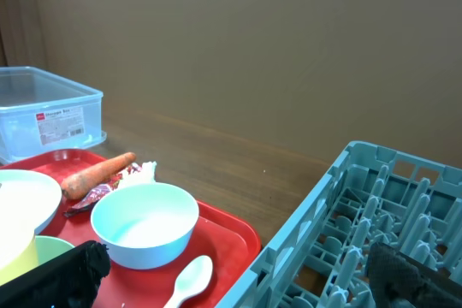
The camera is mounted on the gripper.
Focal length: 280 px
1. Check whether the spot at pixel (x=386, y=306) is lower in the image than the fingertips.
yes
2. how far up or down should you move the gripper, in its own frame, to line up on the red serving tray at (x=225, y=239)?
17.9 cm down
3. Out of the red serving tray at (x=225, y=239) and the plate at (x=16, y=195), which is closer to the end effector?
red serving tray
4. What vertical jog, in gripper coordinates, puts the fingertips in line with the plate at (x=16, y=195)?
13.9 cm down
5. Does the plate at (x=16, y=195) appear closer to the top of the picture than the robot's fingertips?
yes
